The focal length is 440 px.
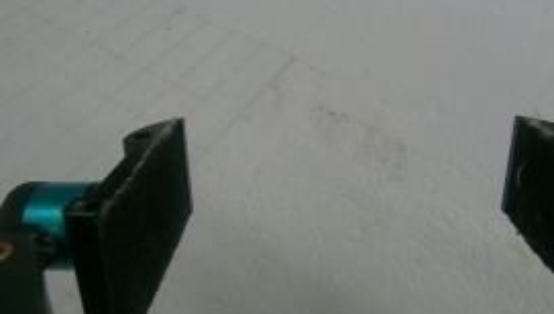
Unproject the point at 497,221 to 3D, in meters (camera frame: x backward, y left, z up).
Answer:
(-0.164, -0.083, -0.024)

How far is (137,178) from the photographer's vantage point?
0.259 ft

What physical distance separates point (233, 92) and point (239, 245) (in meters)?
0.078

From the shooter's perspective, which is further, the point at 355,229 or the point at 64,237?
the point at 355,229

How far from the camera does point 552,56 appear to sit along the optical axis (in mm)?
219

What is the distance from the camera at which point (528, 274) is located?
0.496ft

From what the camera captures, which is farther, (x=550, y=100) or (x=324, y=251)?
(x=550, y=100)

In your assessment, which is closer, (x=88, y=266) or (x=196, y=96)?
(x=88, y=266)

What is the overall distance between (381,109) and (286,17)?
0.275 ft

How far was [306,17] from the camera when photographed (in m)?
0.245

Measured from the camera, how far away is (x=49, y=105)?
8.23 inches

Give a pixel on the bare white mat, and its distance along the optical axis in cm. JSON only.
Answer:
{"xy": [357, 37], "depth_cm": 23.2}

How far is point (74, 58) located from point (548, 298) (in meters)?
0.234

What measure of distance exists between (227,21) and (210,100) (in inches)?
2.42

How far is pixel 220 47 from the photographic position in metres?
0.230

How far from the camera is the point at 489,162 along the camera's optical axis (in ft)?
0.591

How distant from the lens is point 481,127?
192 millimetres

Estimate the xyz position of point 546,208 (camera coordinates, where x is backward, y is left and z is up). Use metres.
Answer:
(-0.085, -0.053, -0.010)
